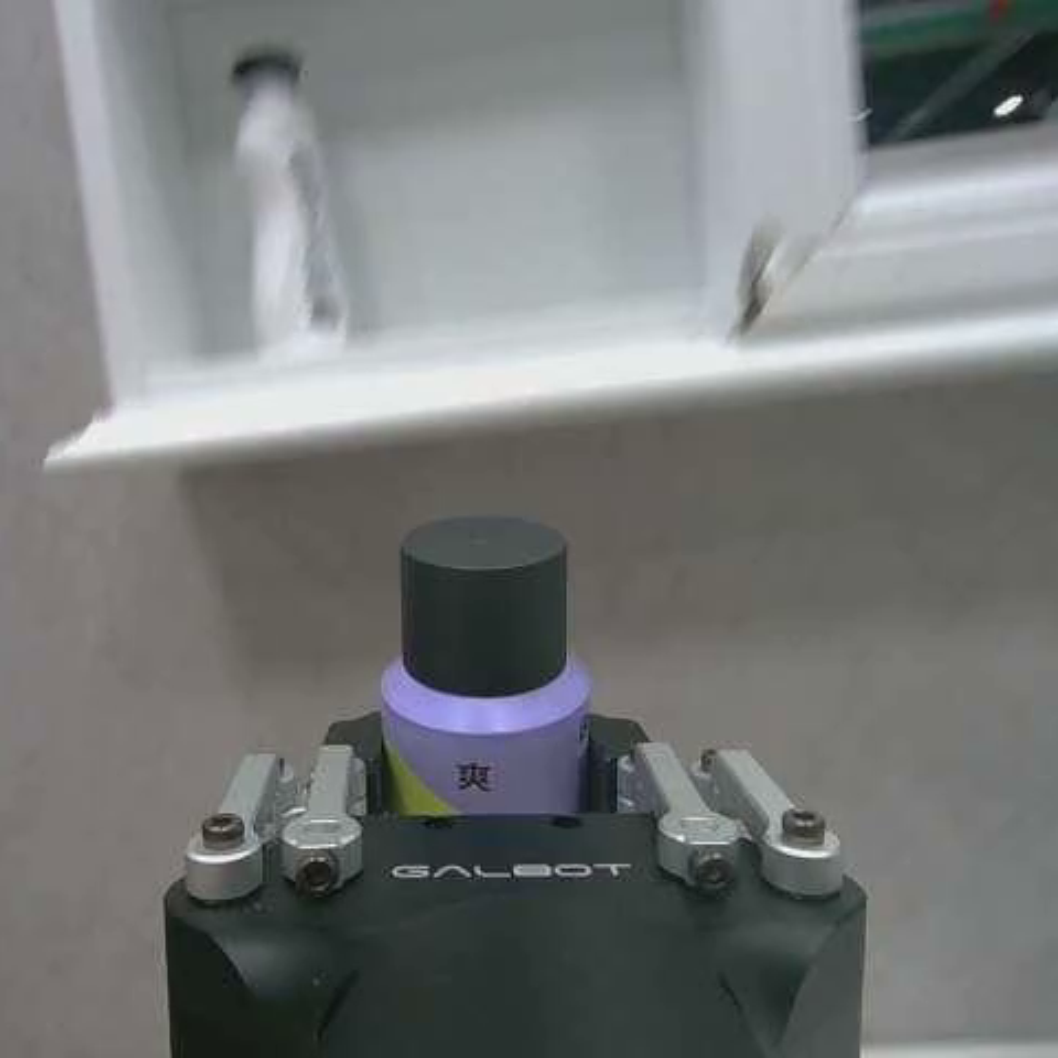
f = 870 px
the white bottle aperture needed: 3.4 centimeters
the white bottle range from camera: 38.4 centimeters
